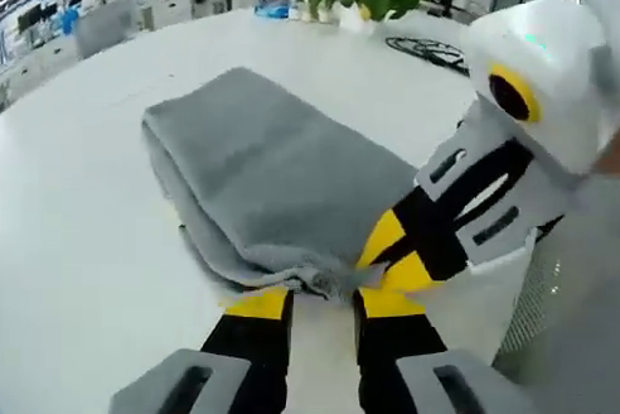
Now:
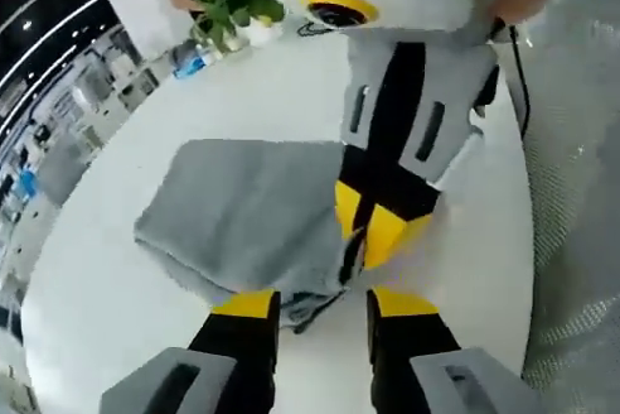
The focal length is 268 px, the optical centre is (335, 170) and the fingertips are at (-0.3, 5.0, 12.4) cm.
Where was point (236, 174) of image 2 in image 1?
[271, 122]
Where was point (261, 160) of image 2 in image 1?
[304, 124]
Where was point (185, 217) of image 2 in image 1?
[203, 132]
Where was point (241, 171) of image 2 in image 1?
[278, 122]
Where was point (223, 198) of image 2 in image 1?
[249, 138]
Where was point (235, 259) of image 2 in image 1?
[233, 197]
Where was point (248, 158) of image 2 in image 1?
[291, 115]
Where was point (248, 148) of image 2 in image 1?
[295, 106]
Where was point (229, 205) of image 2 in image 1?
[253, 146]
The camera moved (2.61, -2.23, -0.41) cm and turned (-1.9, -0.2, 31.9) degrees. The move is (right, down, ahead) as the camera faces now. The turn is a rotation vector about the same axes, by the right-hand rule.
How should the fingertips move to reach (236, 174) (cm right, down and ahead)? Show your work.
Match in image 1: (271, 122)
Lens distortion: too large to triangulate
Estimated depth ≈ 28.5 cm
Right of the camera ≈ -11.1 cm
Down from the camera ≈ 0.5 cm
From the fingertips = (right, down, depth) - fingertips = (-11.1, 0.5, 28.5) - (-0.3, 5.0, 12.4) = (-10.8, -4.5, 16.1) cm
Is that point where the fingertips would close? no
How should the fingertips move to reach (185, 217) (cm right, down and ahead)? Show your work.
Match in image 1: (203, 132)
Lens distortion: too large to triangulate
Estimated depth ≈ 26.6 cm
Right of the camera ≈ -16.9 cm
Down from the camera ≈ 5.3 cm
From the fingertips = (right, down, depth) - fingertips = (-16.9, 5.3, 26.6) - (-0.3, 5.0, 12.4) = (-16.6, 0.3, 14.2) cm
Is that point where the fingertips would close? no
